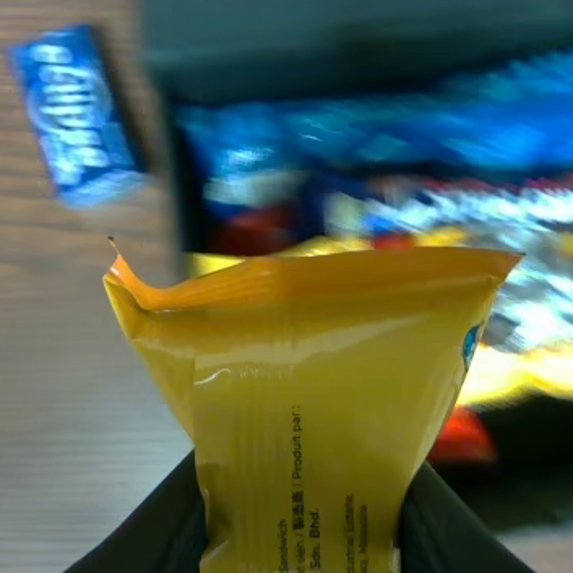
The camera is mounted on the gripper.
Query: Which direction, right or left, must x grow across the image so that the small blue packet @ column 57, row 62 gets a larger x than the yellow packet @ column 305, row 353?
Result: Left
Query: Suppose we store range-from-camera for the yellow packet @ column 305, row 353 and the small blue packet @ column 57, row 62. Which gets the maximum of the two ranges, the yellow packet @ column 305, row 353 or the small blue packet @ column 57, row 62?
Result: The small blue packet
Query: Scanning the photo from the right edge inward, does the yellow packet @ column 305, row 353 show up later than the small blue packet @ column 57, row 62?
Result: No
